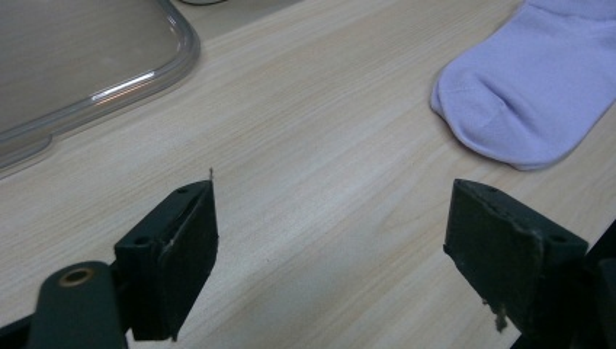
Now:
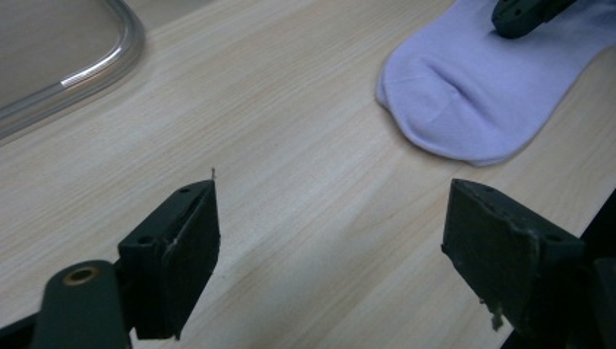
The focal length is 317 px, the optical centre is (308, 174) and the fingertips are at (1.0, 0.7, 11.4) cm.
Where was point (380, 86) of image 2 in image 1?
[434, 95]
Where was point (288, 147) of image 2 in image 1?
[328, 150]
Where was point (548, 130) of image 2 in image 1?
[587, 142]
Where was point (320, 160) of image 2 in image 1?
[358, 162]
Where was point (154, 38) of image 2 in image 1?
[209, 48]
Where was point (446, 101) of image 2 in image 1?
[496, 110]
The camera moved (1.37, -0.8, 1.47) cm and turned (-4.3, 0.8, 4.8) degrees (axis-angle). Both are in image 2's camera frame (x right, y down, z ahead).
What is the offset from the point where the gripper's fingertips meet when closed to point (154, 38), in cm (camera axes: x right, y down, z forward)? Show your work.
In image 1: (209, 48)
Lens distortion: small
Without the rotation = (209, 48) rotated by (4.3, -0.8, -4.8) degrees = (189, 28)
Disparity in x = 189 - 154 = 35 px
Pixels from centre = 189 - 308 = -119 px
Depth = (focal length * move right - pixels from centre * move ahead) / disparity = (317 * 1.37 - (-119) * 1.47) / 35 = (434.29 - (-174.93)) / 35 = 609.22 / 35 = 17.4 cm
Right of the camera = (x - centre x) * depth / focal length = (154 - 308) * 17.4 / 317 = -8.5 cm
Down from the camera = (y - centre y) * depth / focal length = (38 - 174) * 17.4 / 317 = -7.5 cm
Offset = (right, down, depth) - fingertips = (-8.5, -7.5, 17.4) - (1.0, 0.7, 11.4) = (-9.5, -8.2, 6.0) cm
Would closing now pinch that exact spot? no
